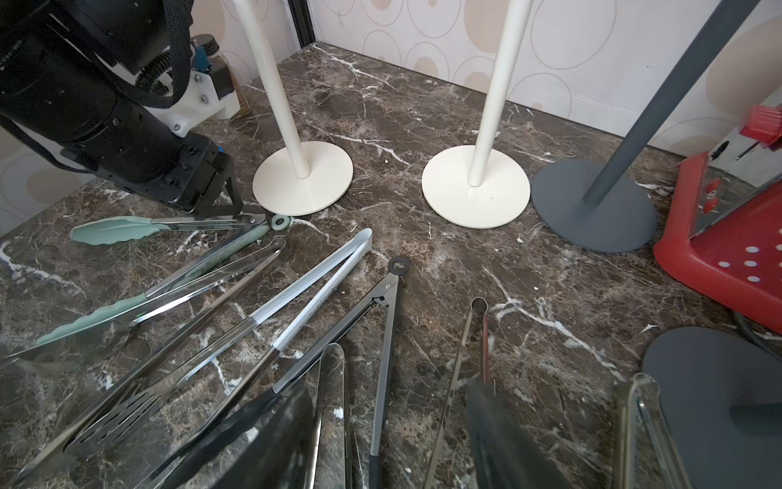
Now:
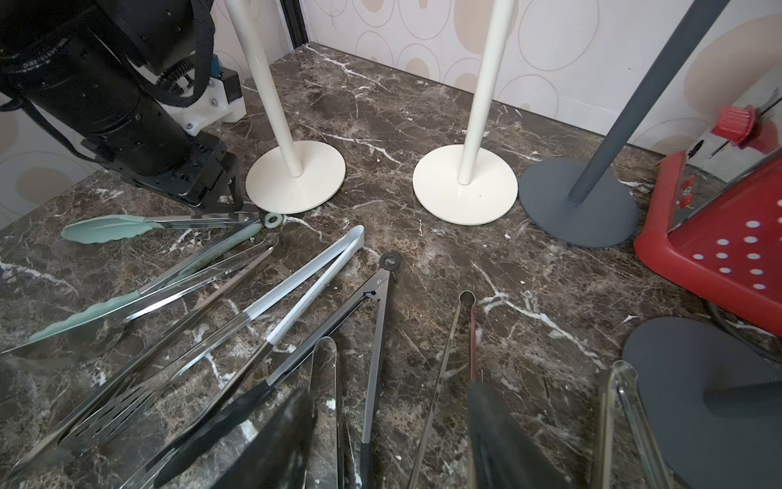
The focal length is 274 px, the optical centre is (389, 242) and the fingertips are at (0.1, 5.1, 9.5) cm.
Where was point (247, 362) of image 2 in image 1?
[254, 368]
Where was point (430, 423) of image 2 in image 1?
[442, 435]
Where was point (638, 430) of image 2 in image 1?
[660, 446]
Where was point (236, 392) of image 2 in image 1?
[242, 399]
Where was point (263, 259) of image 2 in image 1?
[270, 262]
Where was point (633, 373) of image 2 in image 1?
[655, 386]
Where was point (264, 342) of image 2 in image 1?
[270, 348]
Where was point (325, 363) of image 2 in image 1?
[332, 370]
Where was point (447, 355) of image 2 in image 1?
[459, 364]
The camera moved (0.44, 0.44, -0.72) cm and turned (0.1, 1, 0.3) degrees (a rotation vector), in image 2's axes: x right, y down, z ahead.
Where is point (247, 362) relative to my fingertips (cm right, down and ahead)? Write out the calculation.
Same point in image 1: (254, 368)
Lens distortion: small
With the camera's turn undone = (254, 368) rotated by (-0.1, -1, -0.3) degrees = (249, 370)
Parallax in y = 370 - 362 = 8 px, too small to triangulate
Depth by eye ≈ 24.9 cm
Right of the camera ≈ -12.9 cm
Down from the camera ≈ 10.2 cm
Offset = (right, down, depth) - fingertips = (-12.9, 10.2, 24.9) - (0.1, 5.1, 9.5) = (-13.0, 5.1, 15.4) cm
Would the fingertips close on that exact spot? no
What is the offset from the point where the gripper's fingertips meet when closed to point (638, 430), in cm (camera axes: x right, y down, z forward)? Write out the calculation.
Same point in image 1: (660, 446)
Lens distortion: small
With the camera's turn undone = (660, 446) rotated by (-0.1, -1, -0.3) degrees = (652, 442)
Parallax in x = 652 - 638 = 14 px
Pixels from centre = 652 - 389 = 263 px
Depth = (focal length · move right - pixels from centre · move ahead) / parallax = (274 · 0.44 - 263 · (-0.72)) / 14 = (120.56 - (-189.36)) / 14 = 309.92 / 14 = 22.1 cm
Right of the camera ≈ 20.2 cm
Down from the camera ≈ 14.2 cm
Offset = (right, down, depth) - fingertips = (20.2, 14.2, 22.1) - (0.1, 5.1, 9.5) = (20.1, 9.1, 12.6) cm
Would the fingertips close on that exact spot? no
